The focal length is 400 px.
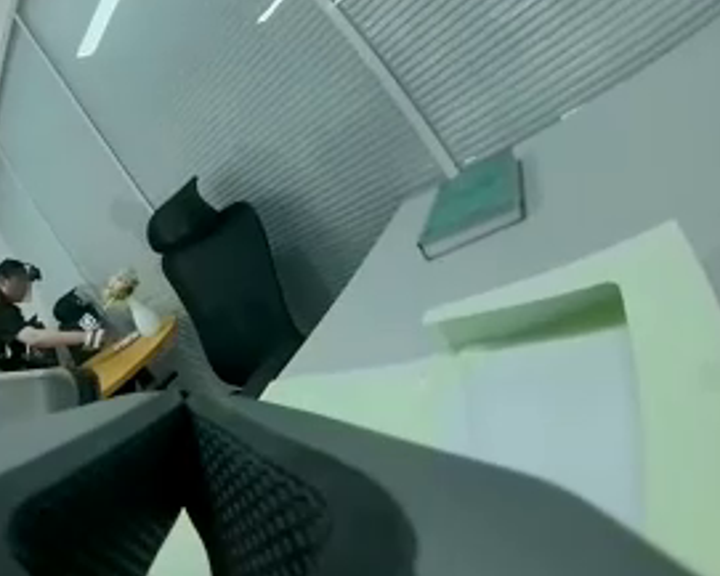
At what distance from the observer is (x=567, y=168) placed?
634mm

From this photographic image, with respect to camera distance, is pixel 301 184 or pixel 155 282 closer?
pixel 301 184

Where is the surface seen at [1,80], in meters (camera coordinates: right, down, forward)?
(-1.931, -1.131, 1.416)

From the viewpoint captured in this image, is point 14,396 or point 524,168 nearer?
point 14,396

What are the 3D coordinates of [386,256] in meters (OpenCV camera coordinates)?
(0.053, -0.061, 0.823)

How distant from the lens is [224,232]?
45.82 inches

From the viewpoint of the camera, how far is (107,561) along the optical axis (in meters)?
0.074

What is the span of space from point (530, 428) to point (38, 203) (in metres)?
2.765

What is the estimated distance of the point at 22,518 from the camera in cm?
4.9

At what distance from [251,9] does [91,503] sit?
115.7cm

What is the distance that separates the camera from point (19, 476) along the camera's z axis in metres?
0.055

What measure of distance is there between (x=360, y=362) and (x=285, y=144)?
0.796m

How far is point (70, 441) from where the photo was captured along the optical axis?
7.1 centimetres

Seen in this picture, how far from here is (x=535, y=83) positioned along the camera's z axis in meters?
0.813

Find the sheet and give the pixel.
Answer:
(556, 420)

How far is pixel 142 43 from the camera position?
1048 mm

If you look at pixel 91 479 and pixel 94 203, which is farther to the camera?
pixel 94 203

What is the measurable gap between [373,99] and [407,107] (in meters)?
0.096
